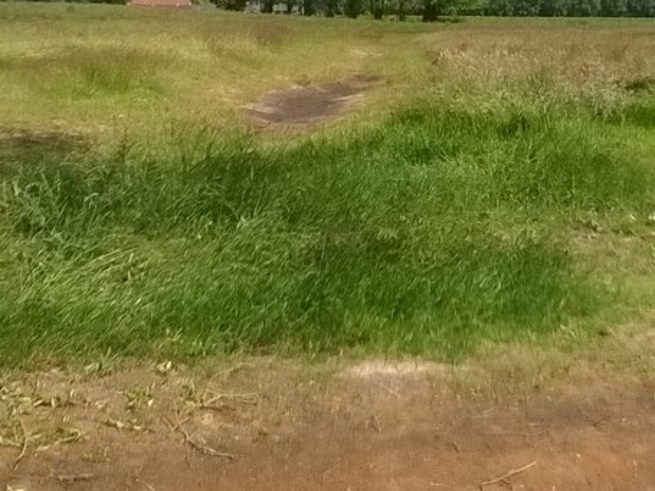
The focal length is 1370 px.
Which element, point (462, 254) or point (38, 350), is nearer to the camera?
point (38, 350)

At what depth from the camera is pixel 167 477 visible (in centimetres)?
689

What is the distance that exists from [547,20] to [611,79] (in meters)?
49.4

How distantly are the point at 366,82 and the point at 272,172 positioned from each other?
66.5ft

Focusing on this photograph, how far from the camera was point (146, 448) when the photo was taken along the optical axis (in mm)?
7080

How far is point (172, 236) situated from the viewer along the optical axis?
9.59m

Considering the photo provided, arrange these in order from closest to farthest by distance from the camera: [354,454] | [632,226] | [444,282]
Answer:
[354,454], [444,282], [632,226]

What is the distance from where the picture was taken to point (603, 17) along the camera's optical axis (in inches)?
3031

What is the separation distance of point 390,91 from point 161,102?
16.4 feet

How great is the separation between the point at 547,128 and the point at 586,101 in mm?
4209

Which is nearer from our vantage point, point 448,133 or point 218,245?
point 218,245

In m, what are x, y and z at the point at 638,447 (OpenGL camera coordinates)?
(1.75, -1.14, -7.60)

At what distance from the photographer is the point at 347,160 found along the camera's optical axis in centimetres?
1260

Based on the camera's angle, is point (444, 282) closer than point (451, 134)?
Yes

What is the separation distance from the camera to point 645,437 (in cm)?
771

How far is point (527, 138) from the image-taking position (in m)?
14.7

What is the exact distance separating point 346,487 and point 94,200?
11.7ft

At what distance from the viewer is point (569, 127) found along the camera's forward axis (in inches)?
621

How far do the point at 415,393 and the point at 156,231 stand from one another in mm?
2643

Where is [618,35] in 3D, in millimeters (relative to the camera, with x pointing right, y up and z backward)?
(9330, 6751, -42926)

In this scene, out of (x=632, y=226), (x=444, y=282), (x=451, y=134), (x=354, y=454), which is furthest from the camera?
(x=451, y=134)

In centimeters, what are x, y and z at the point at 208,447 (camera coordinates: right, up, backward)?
(-60, -102, -714)

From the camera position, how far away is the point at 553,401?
26.2 ft
